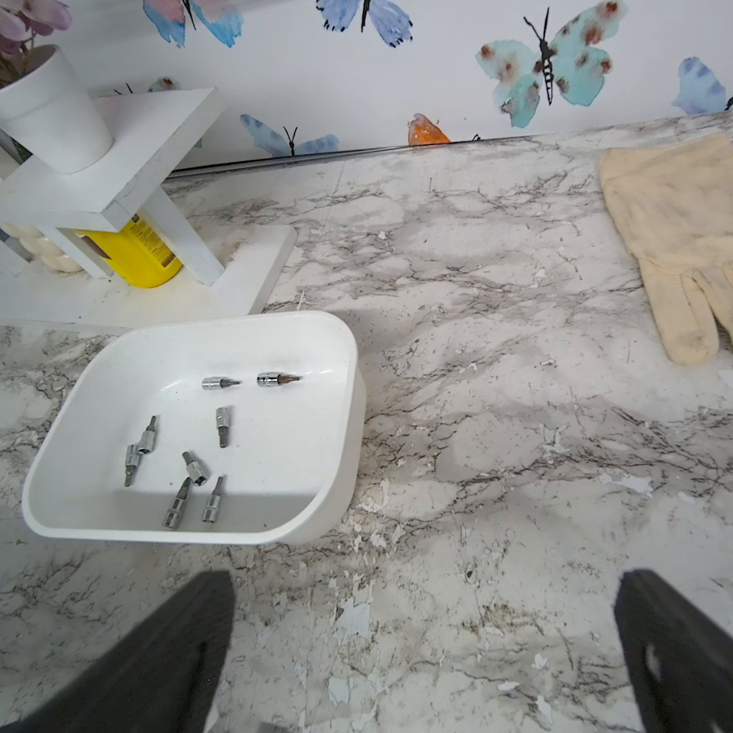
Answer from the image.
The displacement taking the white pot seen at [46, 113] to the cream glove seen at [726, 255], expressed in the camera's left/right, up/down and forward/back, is 50 cm right, 8 cm down and 5 cm forward.
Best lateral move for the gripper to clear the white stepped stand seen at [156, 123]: right.
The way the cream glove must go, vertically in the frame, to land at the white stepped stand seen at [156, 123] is up.
